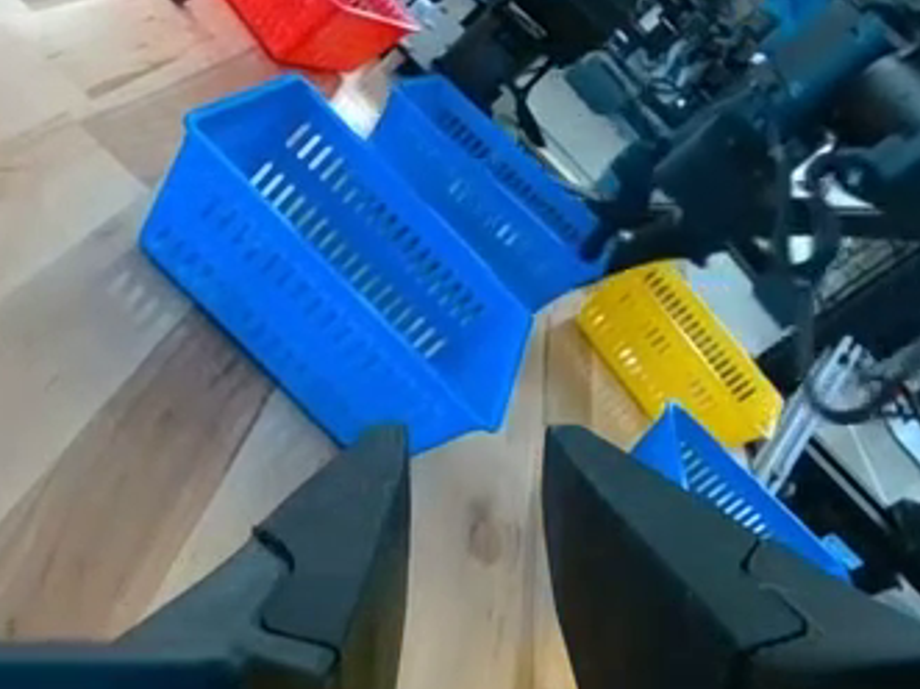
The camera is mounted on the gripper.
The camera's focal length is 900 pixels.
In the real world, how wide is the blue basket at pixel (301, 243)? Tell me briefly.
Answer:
roughly 14.6 cm
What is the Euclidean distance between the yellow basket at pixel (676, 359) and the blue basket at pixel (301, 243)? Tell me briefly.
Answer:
Close to 39.2 cm.
